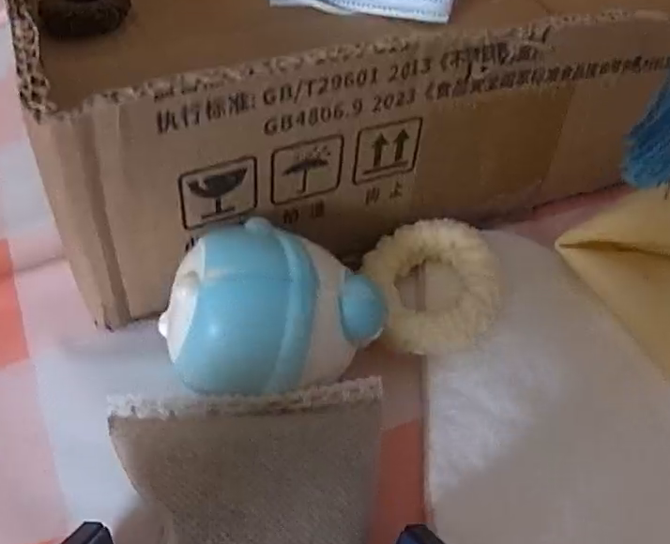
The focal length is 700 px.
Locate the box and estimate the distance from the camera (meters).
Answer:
(318, 137), 0.172 meters

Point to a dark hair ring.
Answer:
(82,5)

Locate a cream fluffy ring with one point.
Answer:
(437, 286)

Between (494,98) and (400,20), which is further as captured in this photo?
(400,20)

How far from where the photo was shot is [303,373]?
156 mm

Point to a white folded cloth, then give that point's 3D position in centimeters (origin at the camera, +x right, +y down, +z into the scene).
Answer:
(572, 454), at (6.3, 4.5, 17.0)

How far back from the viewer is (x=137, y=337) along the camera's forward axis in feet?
0.62

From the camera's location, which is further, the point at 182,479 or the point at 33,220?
the point at 33,220

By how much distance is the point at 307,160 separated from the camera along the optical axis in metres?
0.17

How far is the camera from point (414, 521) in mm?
160

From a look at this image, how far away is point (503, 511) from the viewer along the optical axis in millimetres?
155

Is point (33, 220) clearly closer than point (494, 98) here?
No

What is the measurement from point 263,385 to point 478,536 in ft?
0.20

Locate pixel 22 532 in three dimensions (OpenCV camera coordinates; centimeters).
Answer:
(-7.5, 6.2, 14.8)

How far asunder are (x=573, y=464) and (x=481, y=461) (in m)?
0.03

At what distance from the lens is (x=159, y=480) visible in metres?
0.14

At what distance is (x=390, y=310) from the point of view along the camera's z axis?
0.19 meters

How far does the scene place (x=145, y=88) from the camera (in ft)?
0.47

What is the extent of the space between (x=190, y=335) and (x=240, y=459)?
3.0 cm

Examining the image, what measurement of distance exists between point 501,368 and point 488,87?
7.6 cm

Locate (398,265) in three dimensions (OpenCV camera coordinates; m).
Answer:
(0.018, -0.002, 0.197)
